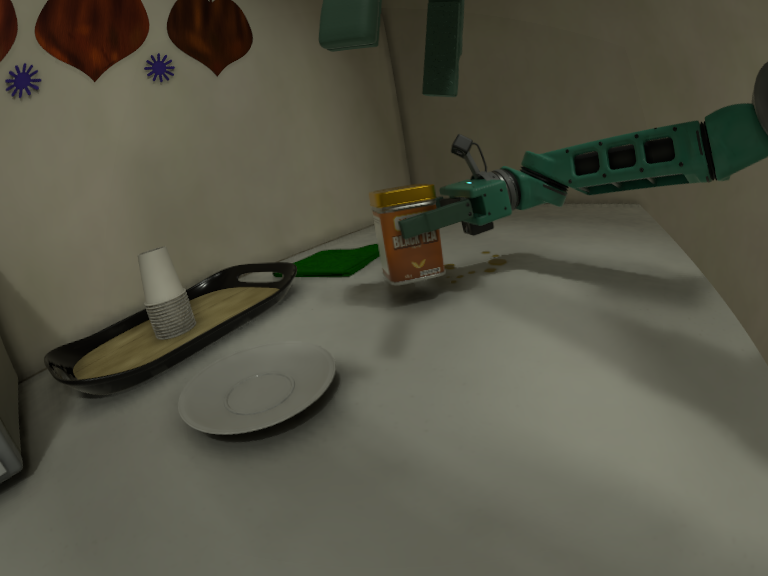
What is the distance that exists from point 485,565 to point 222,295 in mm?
642

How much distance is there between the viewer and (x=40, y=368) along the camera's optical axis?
1.312 ft

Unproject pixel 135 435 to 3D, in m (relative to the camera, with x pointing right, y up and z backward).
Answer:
(-0.227, -0.135, -0.251)

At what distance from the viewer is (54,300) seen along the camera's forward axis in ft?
1.407

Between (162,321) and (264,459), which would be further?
(162,321)

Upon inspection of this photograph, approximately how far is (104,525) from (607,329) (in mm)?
461

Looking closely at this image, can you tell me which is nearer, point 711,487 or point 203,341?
point 711,487

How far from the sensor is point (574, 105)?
993mm

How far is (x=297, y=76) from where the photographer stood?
2.874 ft

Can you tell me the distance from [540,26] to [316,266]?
1.136 m

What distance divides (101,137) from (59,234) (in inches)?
7.69

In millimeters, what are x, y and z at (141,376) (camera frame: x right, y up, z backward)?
(-279, -102, -335)

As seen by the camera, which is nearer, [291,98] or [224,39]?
[224,39]

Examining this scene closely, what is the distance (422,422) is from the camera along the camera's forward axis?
0.793ft

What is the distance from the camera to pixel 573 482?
161 millimetres

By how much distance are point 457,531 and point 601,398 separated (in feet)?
0.485

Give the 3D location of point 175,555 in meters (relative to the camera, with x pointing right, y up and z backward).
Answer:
(-0.120, -0.154, -0.139)

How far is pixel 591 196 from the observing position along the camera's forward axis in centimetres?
107.8

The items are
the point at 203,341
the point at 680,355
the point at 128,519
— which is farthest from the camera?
the point at 203,341

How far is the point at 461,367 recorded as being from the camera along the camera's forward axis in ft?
0.991

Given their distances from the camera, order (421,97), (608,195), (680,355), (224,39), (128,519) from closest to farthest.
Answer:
(128,519)
(680,355)
(224,39)
(608,195)
(421,97)

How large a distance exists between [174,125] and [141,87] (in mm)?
115

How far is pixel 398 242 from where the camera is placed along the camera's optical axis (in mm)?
428
